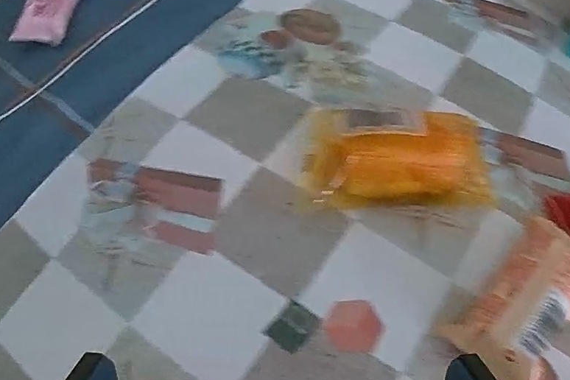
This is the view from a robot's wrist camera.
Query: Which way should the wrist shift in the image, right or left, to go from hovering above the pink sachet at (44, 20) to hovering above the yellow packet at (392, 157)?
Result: right
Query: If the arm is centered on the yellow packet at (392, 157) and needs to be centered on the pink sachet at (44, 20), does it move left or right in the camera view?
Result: left
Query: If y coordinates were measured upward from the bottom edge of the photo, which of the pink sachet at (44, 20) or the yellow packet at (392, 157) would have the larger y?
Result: the pink sachet
